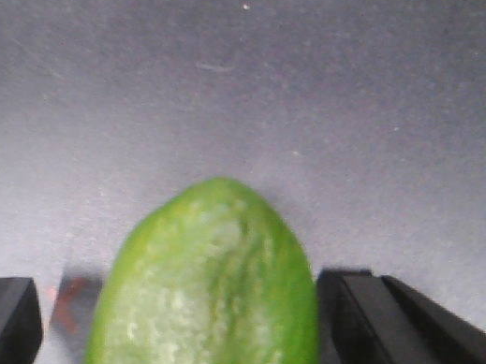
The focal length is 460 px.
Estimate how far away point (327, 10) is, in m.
0.162
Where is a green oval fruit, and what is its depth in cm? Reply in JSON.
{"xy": [203, 339], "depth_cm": 9.1}
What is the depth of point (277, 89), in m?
0.159
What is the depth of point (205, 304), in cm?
9.4
